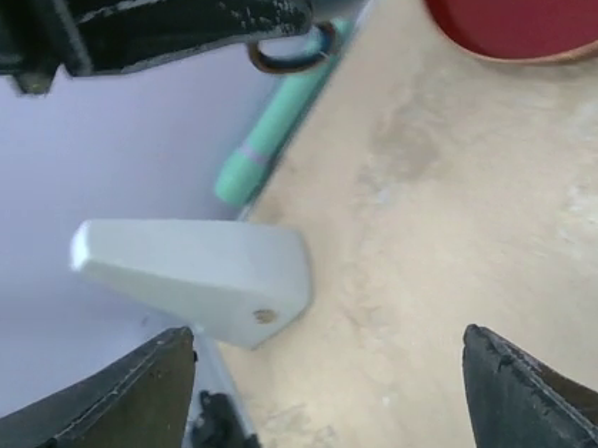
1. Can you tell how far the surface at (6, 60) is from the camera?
210 mm or so.
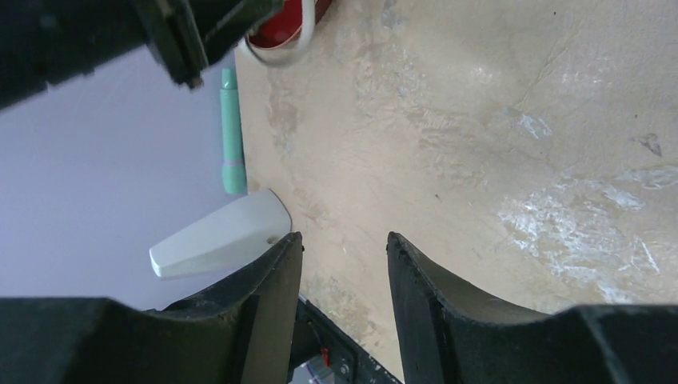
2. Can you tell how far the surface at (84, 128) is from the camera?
518 mm or so.
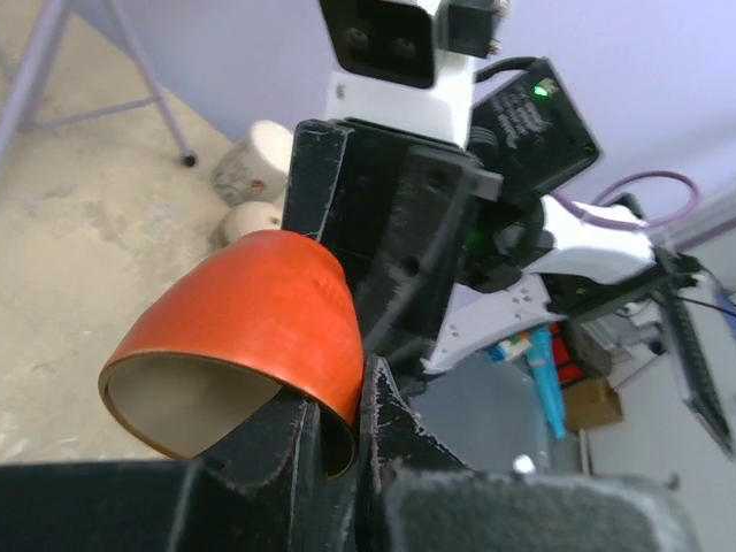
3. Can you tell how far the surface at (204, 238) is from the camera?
696 mm or so.
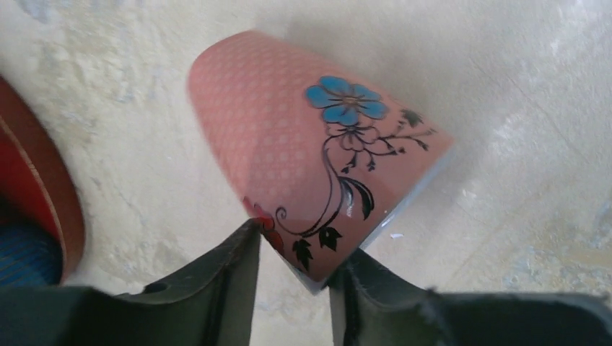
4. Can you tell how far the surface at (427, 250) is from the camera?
193 mm or so.
